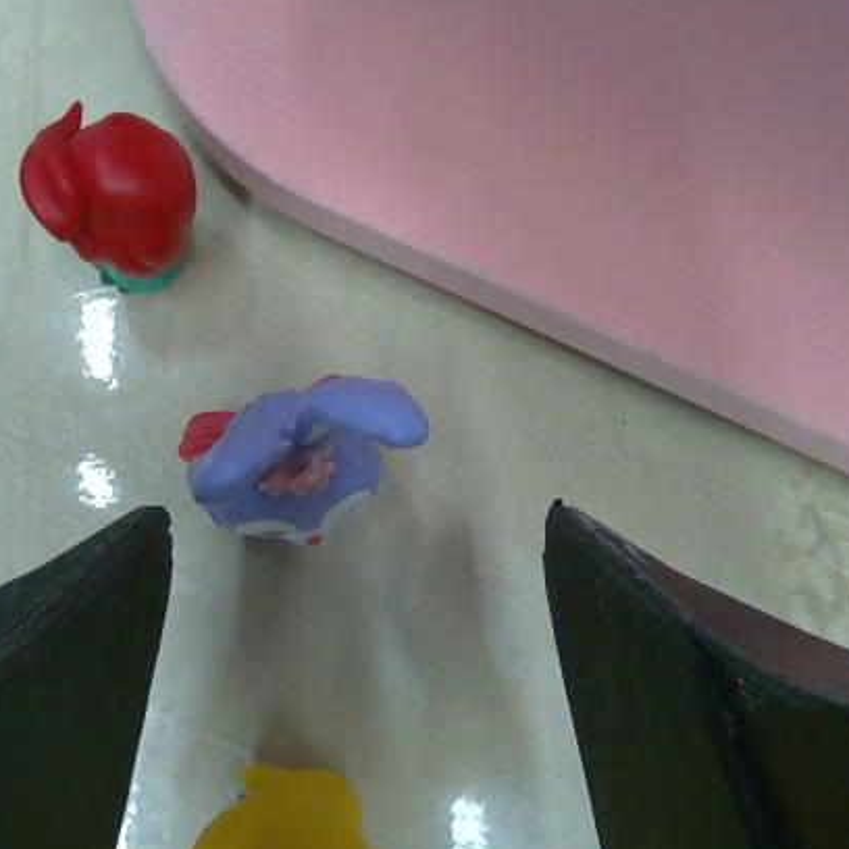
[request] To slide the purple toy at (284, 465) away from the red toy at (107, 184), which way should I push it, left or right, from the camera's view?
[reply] Right
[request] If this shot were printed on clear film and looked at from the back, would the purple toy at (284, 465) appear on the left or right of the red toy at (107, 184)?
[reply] Left
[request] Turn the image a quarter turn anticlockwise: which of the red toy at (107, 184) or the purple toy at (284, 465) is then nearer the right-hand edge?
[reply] The purple toy
